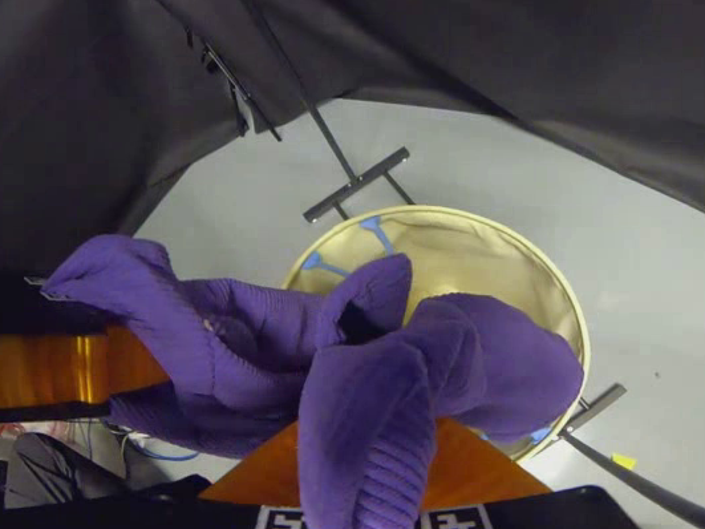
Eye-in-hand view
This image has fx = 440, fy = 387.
For point column 108, row 138 versus point column 199, row 17, the deeper object is point column 108, row 138.
By my estimate, point column 656, row 168 is 28.4 in from the camera.
Given point column 211, row 17 and point column 141, row 96, the farther one from the lens is point column 141, row 96.
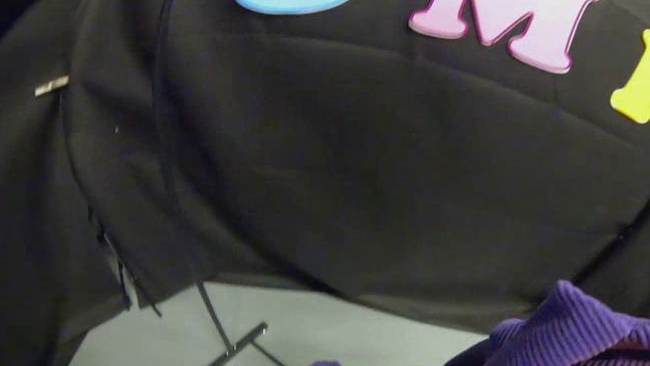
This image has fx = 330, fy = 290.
For point column 424, row 265 versus point column 573, row 44, the deeper object is point column 424, row 265.
By my estimate, point column 429, row 316 is 39.2 in from the camera.
Given point column 415, row 258 and point column 364, row 16, the farther one from the lens is point column 415, row 258.
